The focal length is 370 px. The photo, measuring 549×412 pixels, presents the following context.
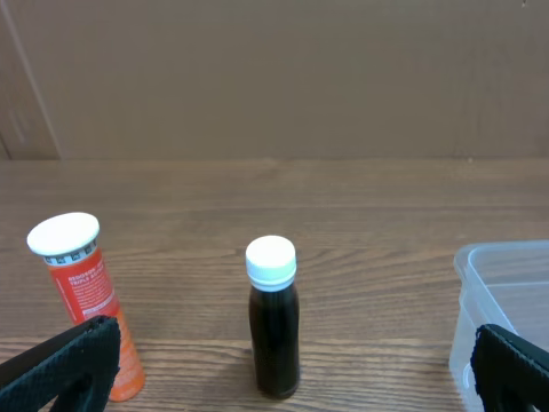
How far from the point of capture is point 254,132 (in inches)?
23.62

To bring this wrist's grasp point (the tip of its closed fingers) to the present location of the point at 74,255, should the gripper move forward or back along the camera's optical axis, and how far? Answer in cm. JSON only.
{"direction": "forward", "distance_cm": 10.5}

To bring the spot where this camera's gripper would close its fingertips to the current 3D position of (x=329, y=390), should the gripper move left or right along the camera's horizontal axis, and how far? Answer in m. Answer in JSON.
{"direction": "right", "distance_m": 0.035}

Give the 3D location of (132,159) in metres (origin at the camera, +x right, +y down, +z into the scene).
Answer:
(-0.240, -0.079, 0.644)

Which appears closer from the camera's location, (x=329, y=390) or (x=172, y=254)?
(x=329, y=390)

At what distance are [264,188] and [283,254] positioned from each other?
31.9 cm

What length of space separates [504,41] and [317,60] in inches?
10.34

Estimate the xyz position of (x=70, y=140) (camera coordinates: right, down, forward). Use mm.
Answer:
(-339, -110, 637)

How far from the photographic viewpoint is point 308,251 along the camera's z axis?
1.309 feet

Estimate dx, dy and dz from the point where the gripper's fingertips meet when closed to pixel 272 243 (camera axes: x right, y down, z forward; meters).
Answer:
(-0.005, -0.011, 0.130)

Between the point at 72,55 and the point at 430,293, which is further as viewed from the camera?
the point at 72,55

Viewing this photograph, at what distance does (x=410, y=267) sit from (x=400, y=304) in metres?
0.056

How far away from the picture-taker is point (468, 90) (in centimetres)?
53.6

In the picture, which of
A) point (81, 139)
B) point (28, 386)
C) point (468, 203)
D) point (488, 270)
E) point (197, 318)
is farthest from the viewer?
point (81, 139)

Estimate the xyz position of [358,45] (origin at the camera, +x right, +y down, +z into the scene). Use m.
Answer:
(0.119, -0.227, 0.517)

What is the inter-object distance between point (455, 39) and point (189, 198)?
16.95 inches

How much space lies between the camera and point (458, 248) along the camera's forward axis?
389mm

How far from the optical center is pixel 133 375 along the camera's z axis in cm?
26.1

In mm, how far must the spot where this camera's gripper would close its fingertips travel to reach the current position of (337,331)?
225

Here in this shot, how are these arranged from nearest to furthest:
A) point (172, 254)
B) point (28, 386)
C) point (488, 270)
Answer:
point (28, 386), point (488, 270), point (172, 254)

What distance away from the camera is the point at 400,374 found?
265 millimetres

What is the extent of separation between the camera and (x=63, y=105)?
605mm

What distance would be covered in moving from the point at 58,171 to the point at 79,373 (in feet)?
2.057

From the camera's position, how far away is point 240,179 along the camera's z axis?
1.832 ft

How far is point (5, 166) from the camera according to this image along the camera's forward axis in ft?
2.117

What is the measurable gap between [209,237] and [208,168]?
0.194 m
